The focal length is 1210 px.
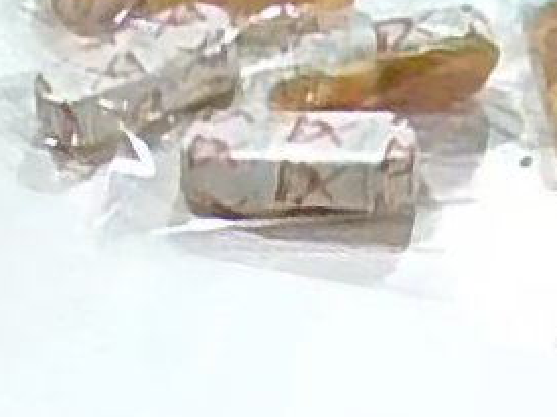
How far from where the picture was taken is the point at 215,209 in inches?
28.20

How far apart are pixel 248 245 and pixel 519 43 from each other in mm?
223

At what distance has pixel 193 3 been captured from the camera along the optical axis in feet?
2.646

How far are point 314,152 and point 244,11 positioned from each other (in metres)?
0.168

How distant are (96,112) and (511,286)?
0.277 metres

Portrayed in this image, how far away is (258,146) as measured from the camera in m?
0.701

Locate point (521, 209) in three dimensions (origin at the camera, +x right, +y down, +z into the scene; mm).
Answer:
(140, 1, 713)

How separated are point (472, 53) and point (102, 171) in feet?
0.782

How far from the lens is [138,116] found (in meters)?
0.764

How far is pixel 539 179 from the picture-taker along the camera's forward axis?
724 mm

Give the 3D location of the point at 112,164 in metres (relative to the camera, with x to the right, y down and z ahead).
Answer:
(-0.104, -0.027, 0.757)

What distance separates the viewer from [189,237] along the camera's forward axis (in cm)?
71.9

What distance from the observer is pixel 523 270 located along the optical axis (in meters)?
0.681

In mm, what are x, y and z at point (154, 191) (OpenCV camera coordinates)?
(-76, -11, 742)

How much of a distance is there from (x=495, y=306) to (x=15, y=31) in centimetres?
41.9

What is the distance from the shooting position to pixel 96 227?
72.9cm

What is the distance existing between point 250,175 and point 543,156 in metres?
0.176

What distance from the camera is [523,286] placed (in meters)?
0.671
